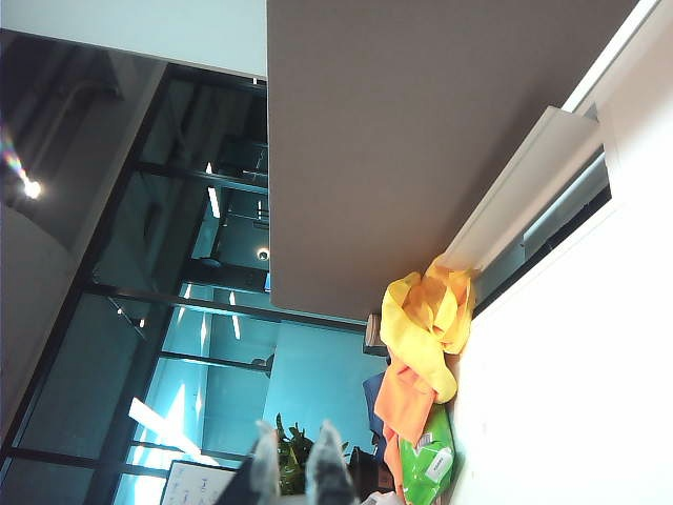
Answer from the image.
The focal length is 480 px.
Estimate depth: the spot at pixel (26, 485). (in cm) ~282.0 cm
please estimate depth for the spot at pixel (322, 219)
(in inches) ~29.8 in
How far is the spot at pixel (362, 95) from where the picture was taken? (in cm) ~52.4 cm
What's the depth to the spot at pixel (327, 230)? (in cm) ~78.6 cm
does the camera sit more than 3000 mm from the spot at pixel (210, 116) yes
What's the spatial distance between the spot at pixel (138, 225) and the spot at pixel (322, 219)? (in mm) ~3610 mm
